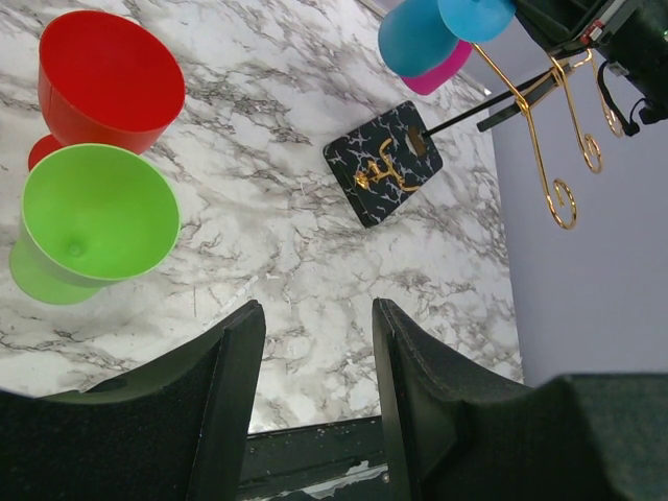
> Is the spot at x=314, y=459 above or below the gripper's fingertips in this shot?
below
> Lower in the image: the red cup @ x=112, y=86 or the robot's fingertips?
the robot's fingertips
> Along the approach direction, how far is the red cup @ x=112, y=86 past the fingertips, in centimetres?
around 20.4 cm
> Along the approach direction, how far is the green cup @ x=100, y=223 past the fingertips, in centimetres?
around 13.5 cm
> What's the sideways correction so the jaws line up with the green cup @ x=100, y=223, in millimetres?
left 170 mm
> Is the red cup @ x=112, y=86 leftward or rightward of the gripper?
left
